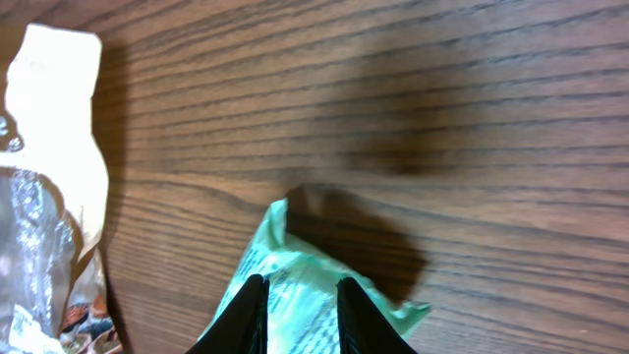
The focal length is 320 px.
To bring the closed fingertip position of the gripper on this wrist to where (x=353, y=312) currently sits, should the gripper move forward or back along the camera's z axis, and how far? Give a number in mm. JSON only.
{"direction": "back", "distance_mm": 24}

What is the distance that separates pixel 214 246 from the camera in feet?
0.550

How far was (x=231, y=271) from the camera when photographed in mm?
168

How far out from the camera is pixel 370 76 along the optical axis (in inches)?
4.77

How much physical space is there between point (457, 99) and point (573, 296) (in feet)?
0.275

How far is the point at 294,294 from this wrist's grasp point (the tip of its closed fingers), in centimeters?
2.7

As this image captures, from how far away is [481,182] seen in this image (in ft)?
0.384

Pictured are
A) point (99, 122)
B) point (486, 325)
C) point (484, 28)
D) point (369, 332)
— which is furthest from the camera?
point (99, 122)

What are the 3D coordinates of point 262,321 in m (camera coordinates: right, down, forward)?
(-0.013, 0.040, 0.087)

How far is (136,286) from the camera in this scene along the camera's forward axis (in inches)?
7.77

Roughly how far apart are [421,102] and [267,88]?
0.063 meters

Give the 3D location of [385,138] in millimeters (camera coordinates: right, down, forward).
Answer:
(29, -15, 125)

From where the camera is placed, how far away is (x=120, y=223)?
188 mm

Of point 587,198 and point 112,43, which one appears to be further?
point 112,43

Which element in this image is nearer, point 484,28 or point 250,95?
point 484,28

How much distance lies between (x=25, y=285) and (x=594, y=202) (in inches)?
10.51

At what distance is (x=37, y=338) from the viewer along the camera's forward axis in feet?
0.620

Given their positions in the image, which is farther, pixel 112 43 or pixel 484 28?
pixel 112 43

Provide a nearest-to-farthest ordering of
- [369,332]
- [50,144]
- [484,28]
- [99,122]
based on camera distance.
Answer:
[369,332] < [484,28] < [50,144] < [99,122]

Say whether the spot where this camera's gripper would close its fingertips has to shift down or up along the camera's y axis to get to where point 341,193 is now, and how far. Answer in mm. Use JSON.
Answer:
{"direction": "up", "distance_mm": 27}

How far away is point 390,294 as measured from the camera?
14.0 cm

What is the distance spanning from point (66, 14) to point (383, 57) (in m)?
0.166

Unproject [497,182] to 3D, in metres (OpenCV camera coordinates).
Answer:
(0.068, 0.003, 0.115)

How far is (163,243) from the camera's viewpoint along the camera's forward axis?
0.589 feet

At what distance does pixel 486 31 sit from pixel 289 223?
10.7cm

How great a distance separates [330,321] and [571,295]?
0.291ft

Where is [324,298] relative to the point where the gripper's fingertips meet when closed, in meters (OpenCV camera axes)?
(0.005, 0.010, 0.022)
